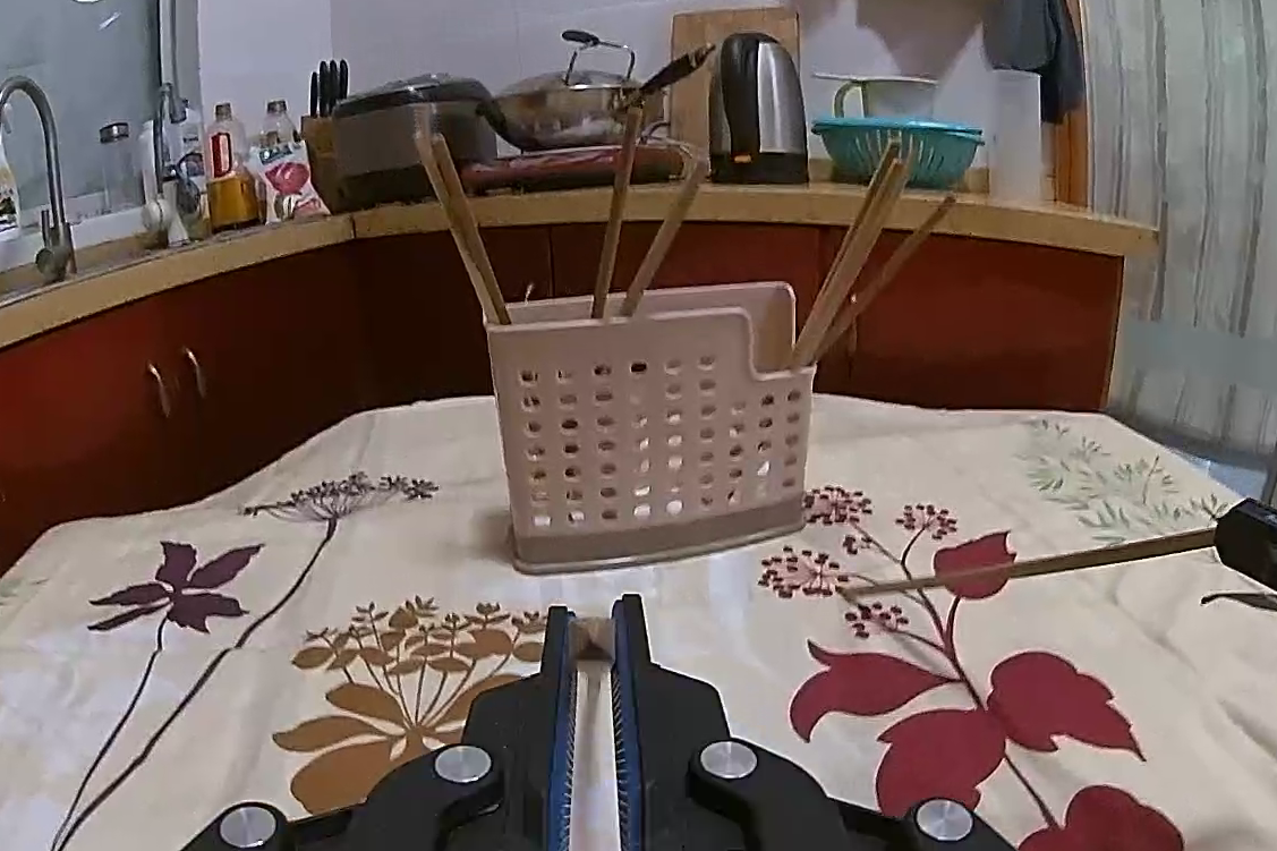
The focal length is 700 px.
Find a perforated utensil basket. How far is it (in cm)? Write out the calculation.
Location: (656, 435)
Endpoints: (502, 442), (810, 407)
Size in the image = √((810 - 502)² + (442 - 407)²) = 310 px
Physical size ≈ 17.9 cm
Depth = focal length · physical size / size in the image = 700 · 17.9 / 310 = 40.4 cm
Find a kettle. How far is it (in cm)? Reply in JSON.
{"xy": [757, 103], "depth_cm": 85.2}
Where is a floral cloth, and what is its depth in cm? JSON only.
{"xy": [279, 640], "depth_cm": 34.4}
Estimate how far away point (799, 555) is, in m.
0.400
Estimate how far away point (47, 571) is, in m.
0.410
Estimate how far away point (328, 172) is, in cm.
121.8
